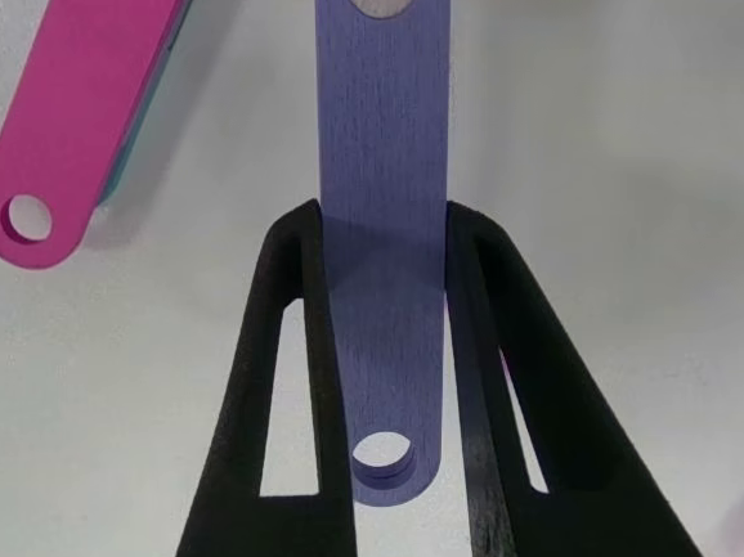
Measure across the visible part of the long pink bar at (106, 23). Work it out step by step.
Real size ~ 2.1 cm
Edge pixels: (50, 0), (164, 47)
Apparent size = sqrt((164 - 50)**2 + (47 - 0)**2) = 123 px
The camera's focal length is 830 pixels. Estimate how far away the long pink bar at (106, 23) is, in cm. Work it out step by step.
Distance = focal length * real size / apparent size = 830 * 2.1 / 123 = 14.2 cm
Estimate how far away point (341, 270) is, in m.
0.125
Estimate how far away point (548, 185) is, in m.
0.156
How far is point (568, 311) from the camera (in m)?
0.163
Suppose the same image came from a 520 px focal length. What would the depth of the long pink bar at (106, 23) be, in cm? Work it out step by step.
Distance = focal length * real size / apparent size = 520 * 2.1 / 123 = 8.9 cm
